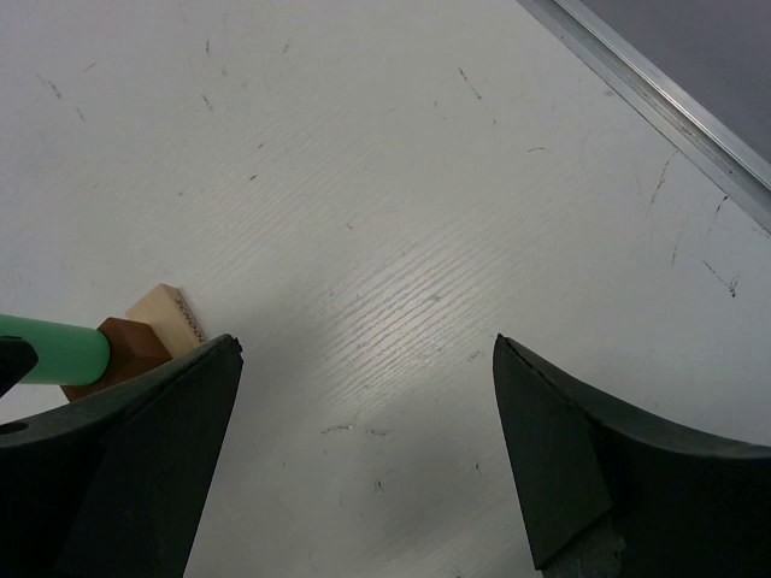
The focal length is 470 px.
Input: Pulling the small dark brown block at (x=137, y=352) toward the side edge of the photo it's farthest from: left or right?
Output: right
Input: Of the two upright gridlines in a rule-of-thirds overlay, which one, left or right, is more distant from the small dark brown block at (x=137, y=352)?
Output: right
